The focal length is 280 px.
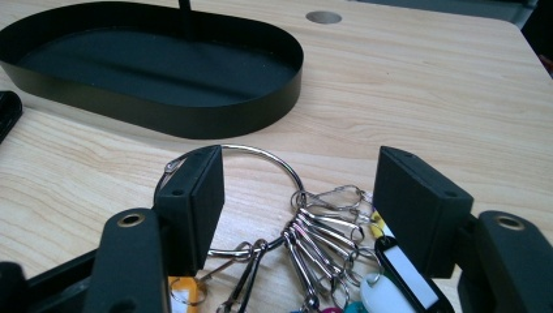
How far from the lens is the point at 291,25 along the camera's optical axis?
0.368 meters

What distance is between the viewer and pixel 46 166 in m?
0.189

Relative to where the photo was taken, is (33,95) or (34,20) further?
(34,20)

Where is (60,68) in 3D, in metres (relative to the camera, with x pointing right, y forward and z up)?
(-0.216, 0.282, 0.088)

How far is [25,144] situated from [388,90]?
11.66 inches

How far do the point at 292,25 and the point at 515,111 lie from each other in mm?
260

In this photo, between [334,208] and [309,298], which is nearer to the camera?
[309,298]

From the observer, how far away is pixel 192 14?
30.4cm

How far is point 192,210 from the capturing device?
0.071m

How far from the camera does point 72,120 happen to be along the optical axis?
0.224 metres

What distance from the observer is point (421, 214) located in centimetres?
7.7

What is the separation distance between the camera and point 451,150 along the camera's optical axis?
0.678ft

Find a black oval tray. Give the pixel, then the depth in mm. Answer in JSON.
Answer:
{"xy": [162, 108], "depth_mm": 196}

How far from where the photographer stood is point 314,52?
31.4 cm

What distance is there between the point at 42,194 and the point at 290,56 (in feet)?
0.730

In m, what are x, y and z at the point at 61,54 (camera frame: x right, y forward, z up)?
(-0.229, 0.301, 0.109)

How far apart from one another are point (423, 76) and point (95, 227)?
0.303 metres
